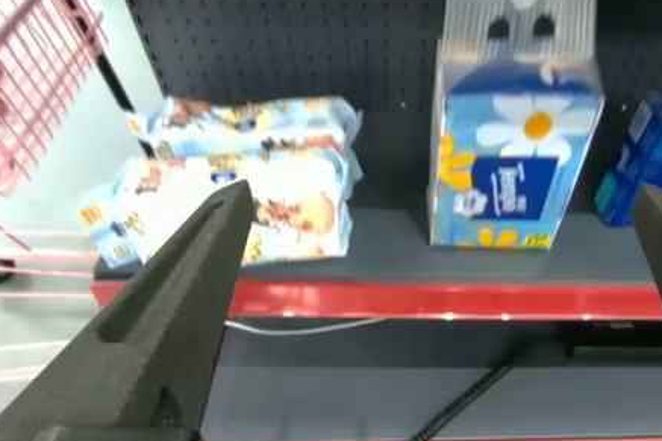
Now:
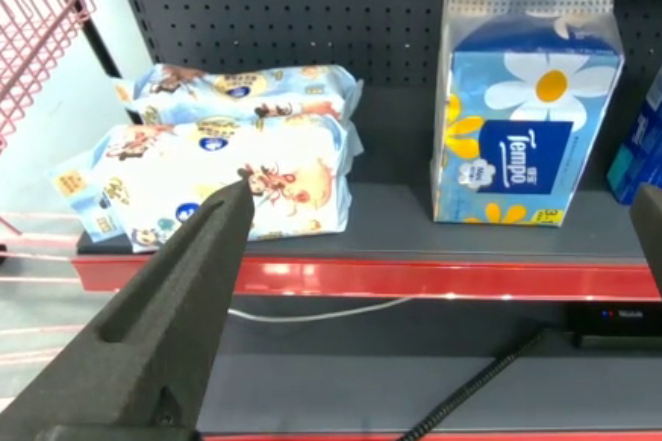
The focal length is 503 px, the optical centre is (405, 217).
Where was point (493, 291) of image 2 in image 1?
[489, 311]
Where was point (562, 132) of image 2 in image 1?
[549, 166]
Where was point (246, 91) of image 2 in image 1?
[252, 125]
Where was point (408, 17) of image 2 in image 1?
[404, 48]
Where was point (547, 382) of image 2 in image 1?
[541, 392]
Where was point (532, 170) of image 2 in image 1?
[521, 200]
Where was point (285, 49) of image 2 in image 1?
[288, 78]
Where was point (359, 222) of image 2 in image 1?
[360, 247]
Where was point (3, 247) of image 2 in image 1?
[12, 263]
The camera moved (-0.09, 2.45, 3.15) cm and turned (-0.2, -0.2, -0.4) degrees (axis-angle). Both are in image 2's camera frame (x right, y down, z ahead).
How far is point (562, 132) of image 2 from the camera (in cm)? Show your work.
Same point in image 1: (549, 166)
Lens distortion: small
Corrected for the turn = (549, 166) rotated by (0.2, 0.2, 0.4) degrees = (551, 165)
Parallax in y = 165 - 132 = 33 px
Pixels from centre = 165 - 217 = -52 px
Depth = (focal length * move down - pixels from centre * move ahead) / parallax = (503 * 2.45 - (-52) * 3.15) / 33 = (1232.35 - (-163.8)) / 33 = 1396.15 / 33 = 42.3 cm
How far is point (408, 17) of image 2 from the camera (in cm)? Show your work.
Same point in image 1: (404, 48)
Lens distortion: small
Corrected for the turn = (404, 48) rotated by (0.2, 0.2, 0.4) degrees = (407, 46)
Parallax in y = 46 - 17 = 29 px
Pixels from centre = 46 - 217 = -171 px
Depth = (focal length * move down - pixels from centre * move ahead) / parallax = (503 * 2.45 - (-171) * 3.15) / 29 = (1232.35 - (-538.65)) / 29 = 1771 / 29 = 61.1 cm
